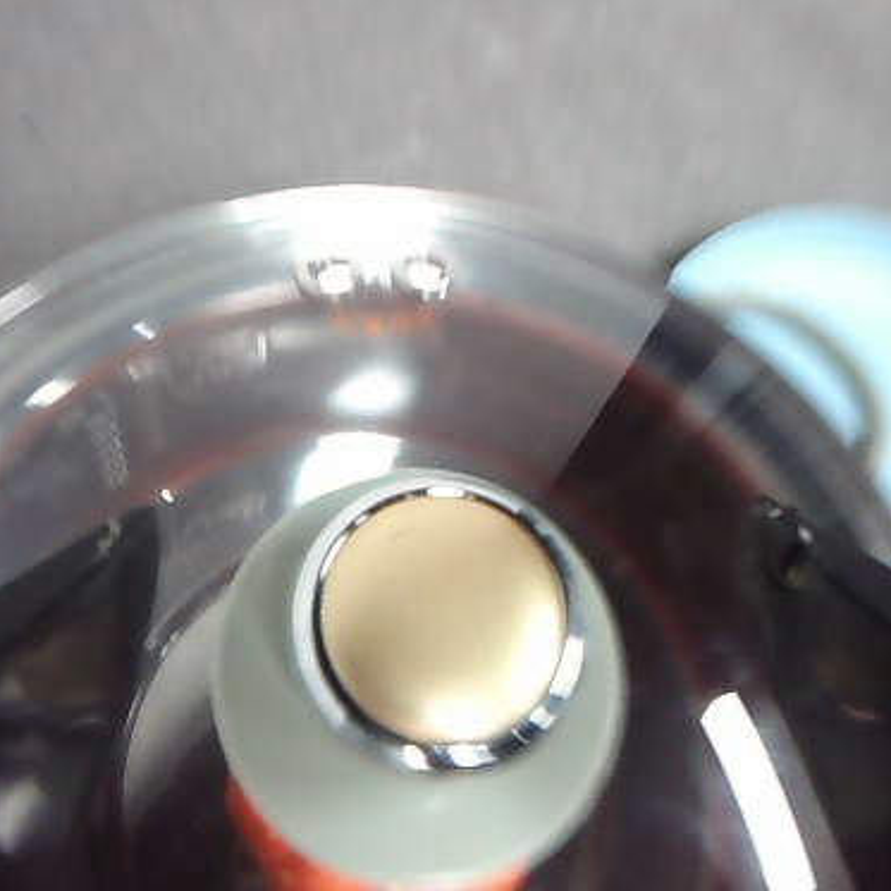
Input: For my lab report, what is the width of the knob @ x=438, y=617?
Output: Best guess: 3.9 cm.
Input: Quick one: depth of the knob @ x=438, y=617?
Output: 16.9 cm from the camera.
